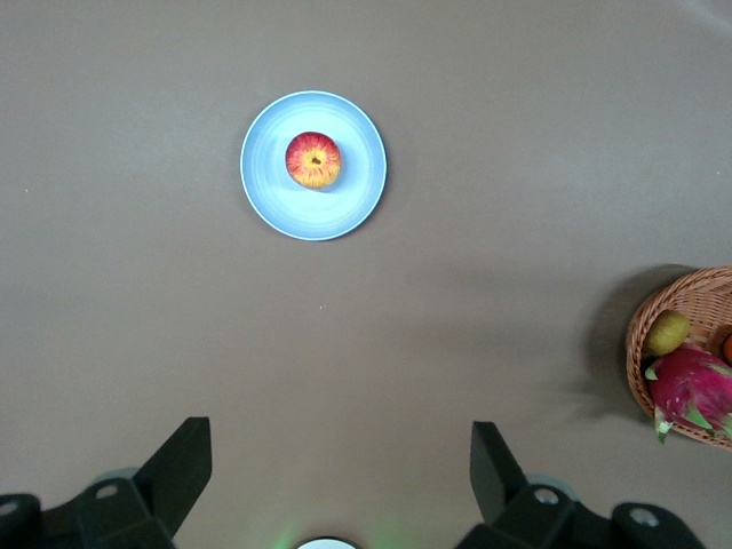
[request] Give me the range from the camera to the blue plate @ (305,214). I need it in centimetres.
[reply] 62.8 cm.
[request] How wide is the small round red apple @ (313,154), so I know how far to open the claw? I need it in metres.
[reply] 0.070 m.
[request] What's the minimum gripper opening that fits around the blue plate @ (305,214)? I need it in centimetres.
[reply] 19.7 cm.
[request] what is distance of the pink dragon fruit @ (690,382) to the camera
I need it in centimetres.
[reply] 56.1 cm.
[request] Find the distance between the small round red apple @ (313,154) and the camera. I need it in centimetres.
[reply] 55.6 cm.
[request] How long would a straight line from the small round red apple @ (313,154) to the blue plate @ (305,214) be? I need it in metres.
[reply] 0.098 m.
